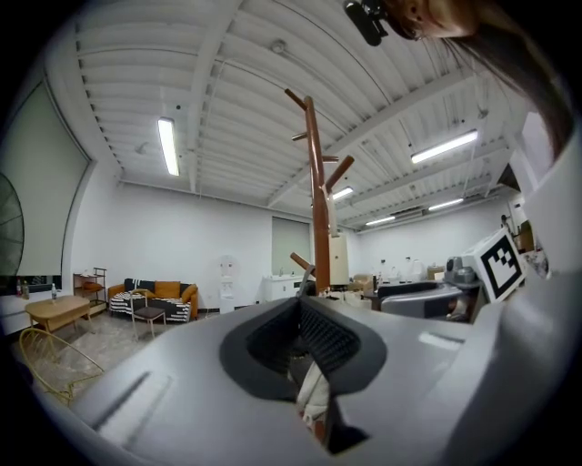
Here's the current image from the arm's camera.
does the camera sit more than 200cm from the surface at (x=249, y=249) Yes.
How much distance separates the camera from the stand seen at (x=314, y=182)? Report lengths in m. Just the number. 0.296
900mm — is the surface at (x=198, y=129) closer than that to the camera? No.
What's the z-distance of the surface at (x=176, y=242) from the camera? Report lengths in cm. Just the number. 238.6
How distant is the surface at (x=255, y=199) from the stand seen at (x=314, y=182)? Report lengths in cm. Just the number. 336.2
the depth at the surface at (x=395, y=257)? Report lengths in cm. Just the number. 405.7
